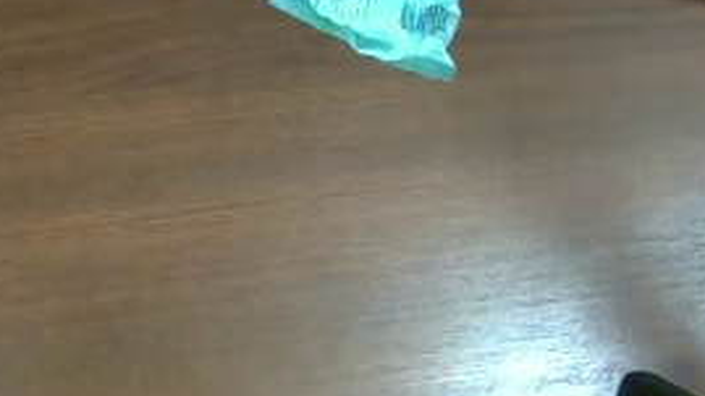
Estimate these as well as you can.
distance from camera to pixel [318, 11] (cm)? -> Estimated at 35.9 cm.
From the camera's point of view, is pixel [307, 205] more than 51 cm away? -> nope
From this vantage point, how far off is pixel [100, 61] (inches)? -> It's roughly 14.3 in from the lens.
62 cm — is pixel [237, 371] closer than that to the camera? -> yep
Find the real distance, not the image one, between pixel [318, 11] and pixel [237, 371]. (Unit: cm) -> 17.8 cm or so.
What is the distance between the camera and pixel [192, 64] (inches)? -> The camera is 14.8 in from pixel [192, 64].
